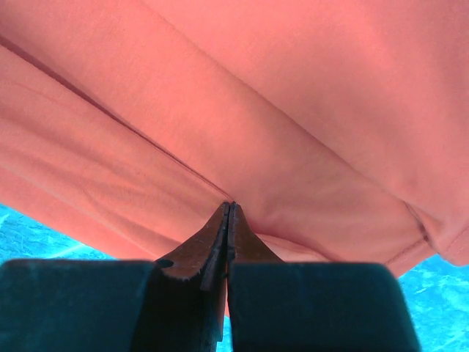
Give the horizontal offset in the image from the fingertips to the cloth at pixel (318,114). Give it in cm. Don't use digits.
Right four centimetres.
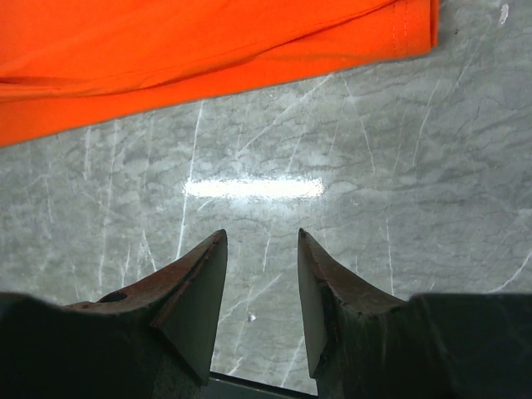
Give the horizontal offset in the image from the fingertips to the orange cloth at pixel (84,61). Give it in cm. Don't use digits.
Left fourteen centimetres.
